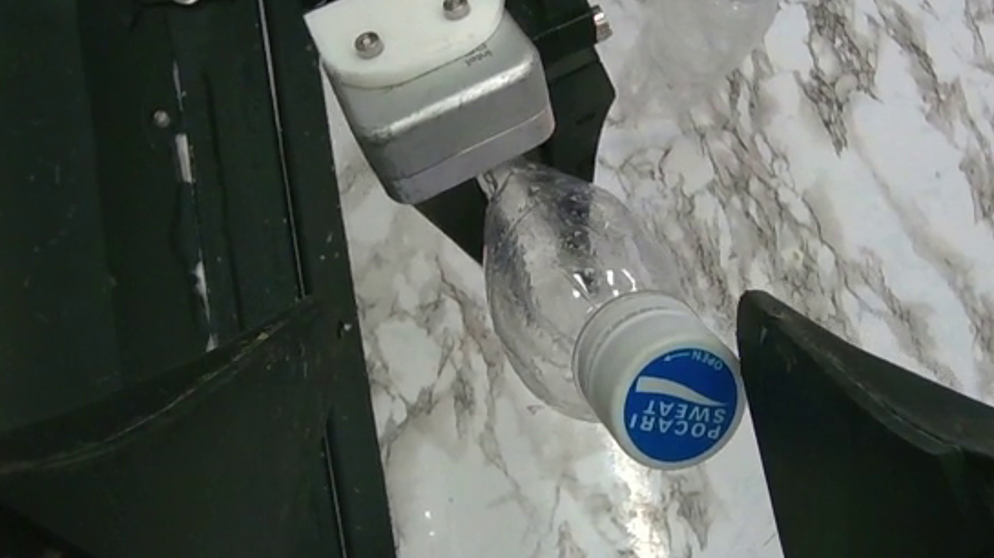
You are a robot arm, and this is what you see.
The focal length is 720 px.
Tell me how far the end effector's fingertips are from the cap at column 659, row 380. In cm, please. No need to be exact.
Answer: Roughly 3 centimeters
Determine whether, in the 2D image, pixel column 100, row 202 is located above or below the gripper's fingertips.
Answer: Above
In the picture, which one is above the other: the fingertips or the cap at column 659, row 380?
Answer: The fingertips
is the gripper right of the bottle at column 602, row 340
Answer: No
